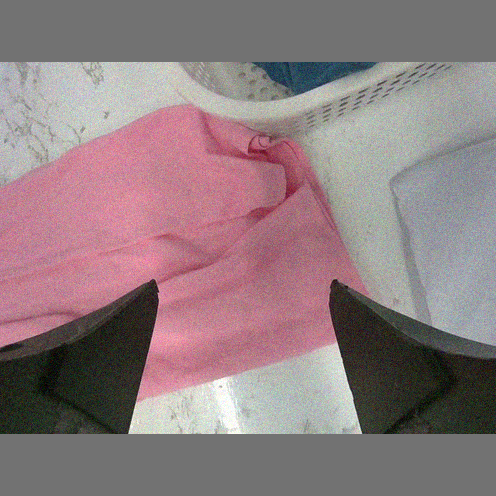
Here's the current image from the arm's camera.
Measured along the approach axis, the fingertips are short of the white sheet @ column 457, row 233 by 6cm.
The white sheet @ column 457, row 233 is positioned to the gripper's right.
